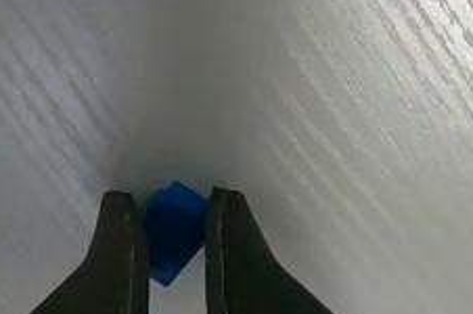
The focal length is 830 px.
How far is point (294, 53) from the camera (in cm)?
13.6
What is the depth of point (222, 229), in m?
0.122
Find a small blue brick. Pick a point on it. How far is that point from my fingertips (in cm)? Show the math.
Where the fingertips would meet: pixel (179, 207), depth ≈ 14.9 cm
Small blue brick: pixel (176, 212), depth ≈ 14.4 cm
Forward = object depth - fingertip depth = 14.4 - 14.9 = -0.5 cm
Right of the fingertips ≈ 0.0 cm
Down from the fingertips ≈ 0.0 cm
Straight-line distance = √(forward² + right² + down²) = √((-0.5)² + 0.0² + 0.0²) = 0.5 cm
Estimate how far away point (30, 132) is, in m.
0.143
